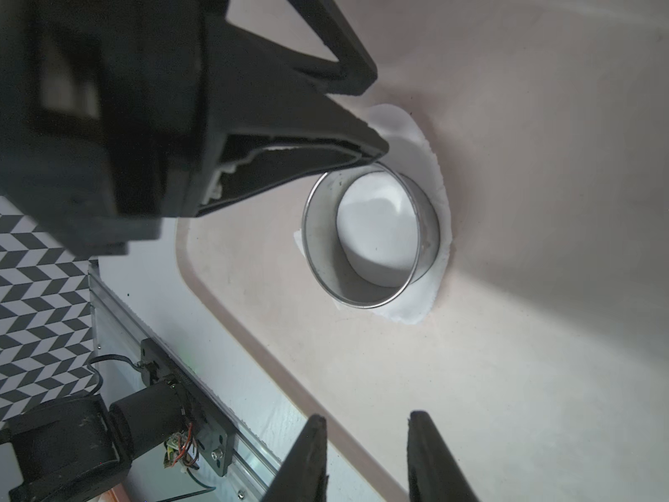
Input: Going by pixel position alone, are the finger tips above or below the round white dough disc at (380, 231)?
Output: below
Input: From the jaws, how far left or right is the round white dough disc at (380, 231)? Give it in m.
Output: right 0.017 m
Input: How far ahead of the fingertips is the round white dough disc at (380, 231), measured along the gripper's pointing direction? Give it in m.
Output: 0.089 m
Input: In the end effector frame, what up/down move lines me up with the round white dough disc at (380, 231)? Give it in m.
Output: up 0.029 m
